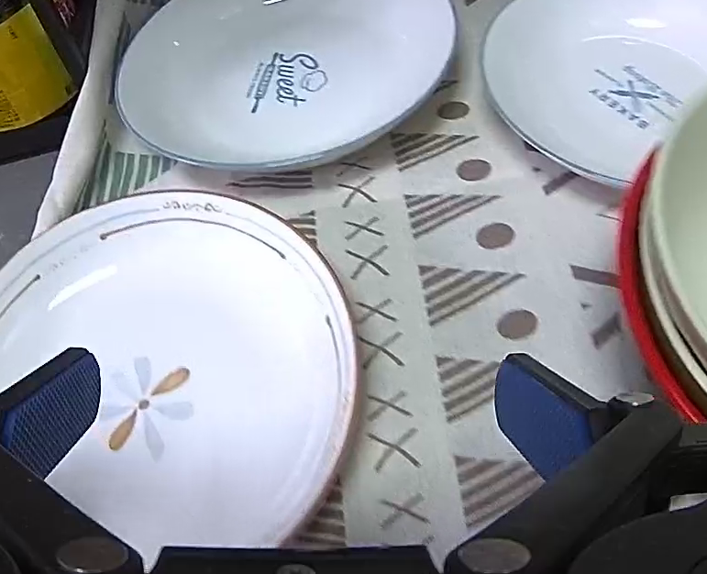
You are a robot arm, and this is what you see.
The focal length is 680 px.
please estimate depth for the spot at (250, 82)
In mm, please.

392 mm

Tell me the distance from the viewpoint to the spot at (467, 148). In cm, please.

34.3 cm

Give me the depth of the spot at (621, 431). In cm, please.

8.4 cm

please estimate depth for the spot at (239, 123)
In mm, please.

374 mm

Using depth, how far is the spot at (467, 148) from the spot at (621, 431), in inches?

10.8 in

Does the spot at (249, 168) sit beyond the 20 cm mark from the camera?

yes

